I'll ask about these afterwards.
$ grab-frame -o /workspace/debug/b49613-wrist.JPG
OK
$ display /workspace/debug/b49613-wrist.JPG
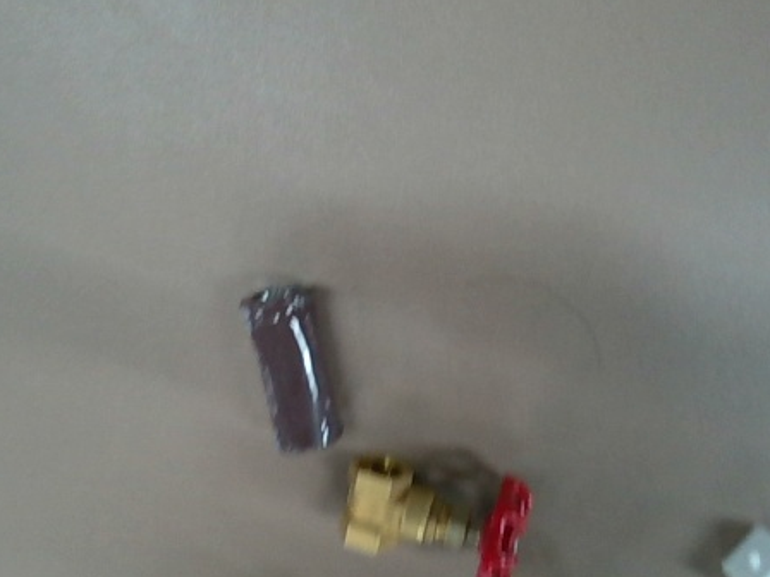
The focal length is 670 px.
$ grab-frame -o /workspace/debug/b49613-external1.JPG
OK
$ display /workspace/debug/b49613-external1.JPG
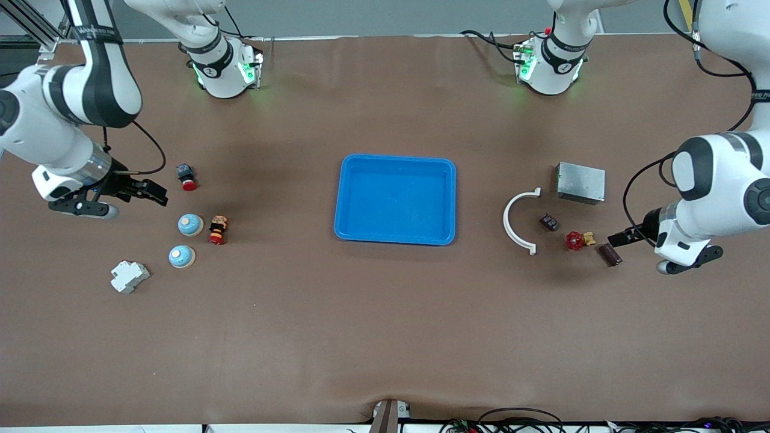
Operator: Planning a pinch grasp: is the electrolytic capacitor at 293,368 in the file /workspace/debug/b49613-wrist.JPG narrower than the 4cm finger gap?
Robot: Yes.
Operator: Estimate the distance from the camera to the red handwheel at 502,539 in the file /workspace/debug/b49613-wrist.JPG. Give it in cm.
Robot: ~25.3cm.
